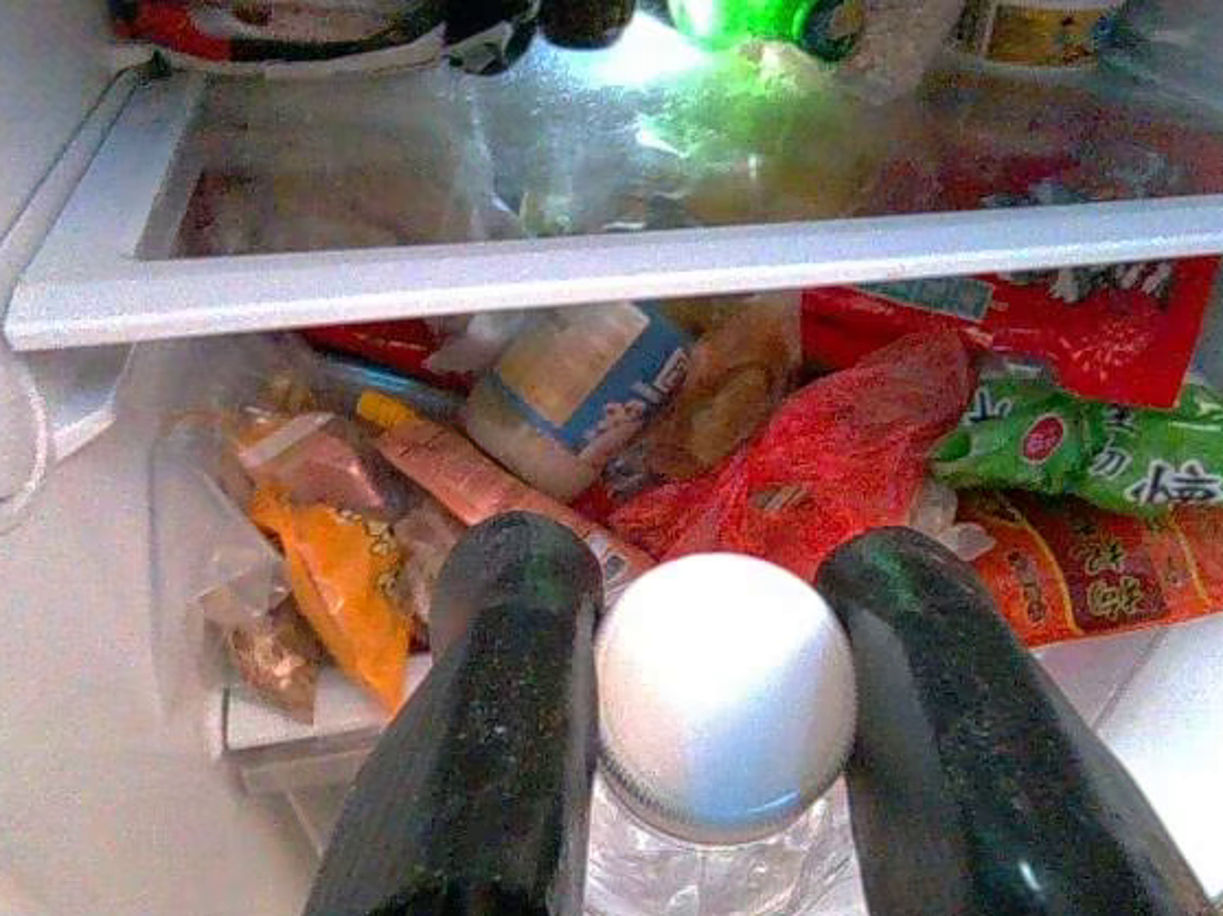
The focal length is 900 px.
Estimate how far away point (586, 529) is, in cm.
43.6
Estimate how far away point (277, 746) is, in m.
0.412
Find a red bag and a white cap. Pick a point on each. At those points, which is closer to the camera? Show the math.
Red bag: at (829, 472), depth: about 42.7 cm
White cap: at (726, 680), depth: about 8.4 cm
Depths: 8.4 < 42.7
Answer: white cap
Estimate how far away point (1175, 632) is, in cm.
57.3
